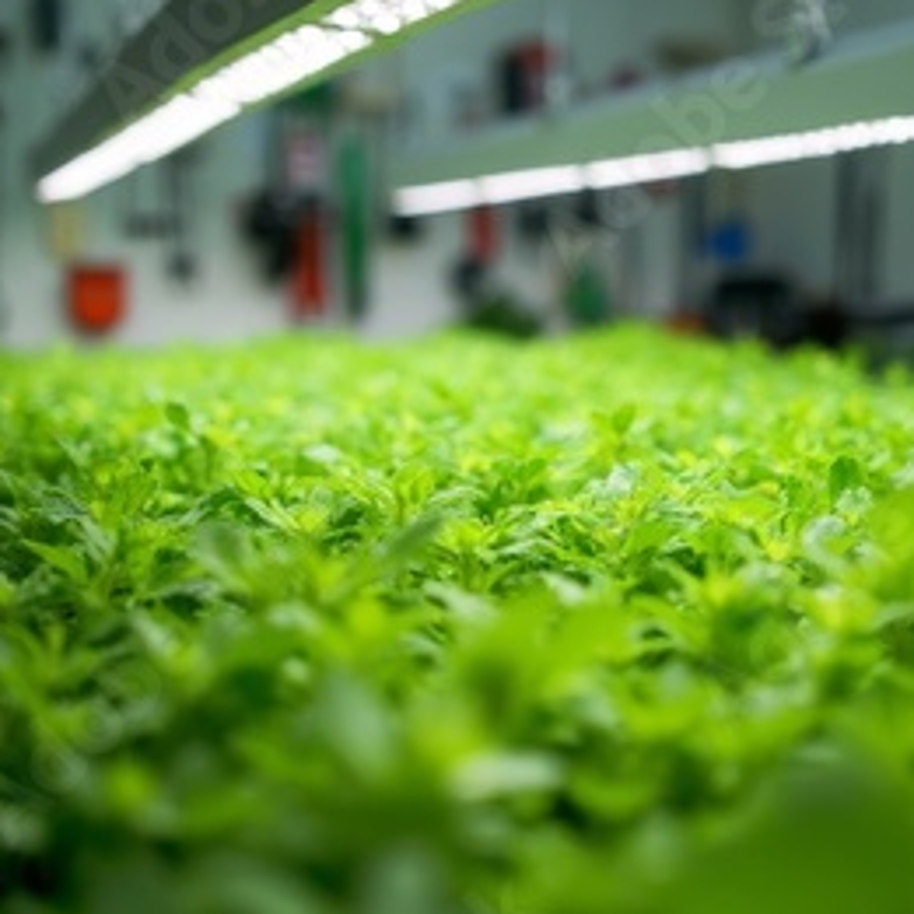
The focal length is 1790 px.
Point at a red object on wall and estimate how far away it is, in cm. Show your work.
Location: (309, 267)
Opposite edges: (302, 320), (313, 208)
Size in the image = √((313 − 302)² + (320 − 208)²) = 113 px
Physical size ≈ 28.2 cm
Distance = focal length × physical size ÷ size in the image = 1790 × 28.2 ÷ 113 = 446.7 cm
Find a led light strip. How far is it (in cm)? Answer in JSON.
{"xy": [295, 61], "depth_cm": 184.0}
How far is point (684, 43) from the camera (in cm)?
498.3
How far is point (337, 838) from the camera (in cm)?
92.6
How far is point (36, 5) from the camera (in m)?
4.186
